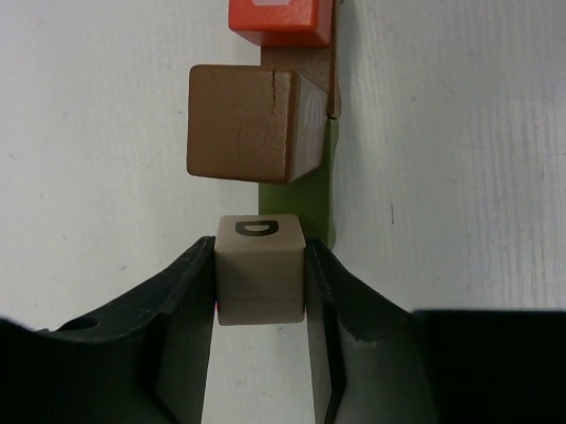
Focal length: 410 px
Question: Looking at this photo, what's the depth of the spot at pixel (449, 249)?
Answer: roughly 7.7 in

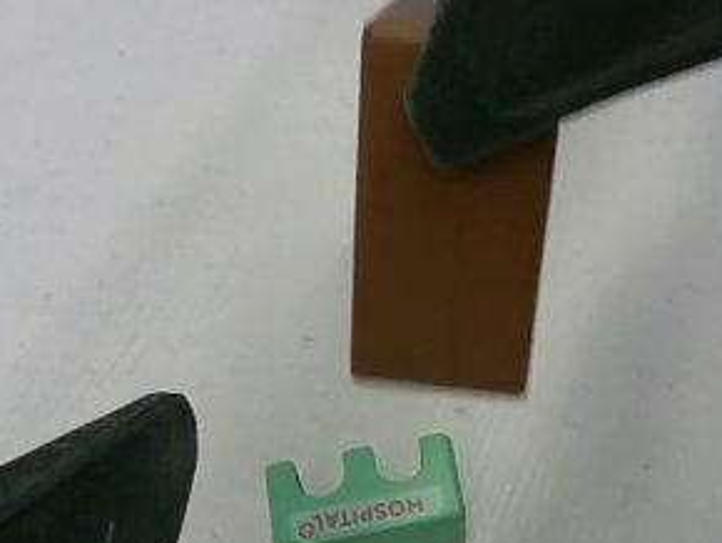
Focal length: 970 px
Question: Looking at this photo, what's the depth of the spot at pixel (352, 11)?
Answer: roughly 19.0 in

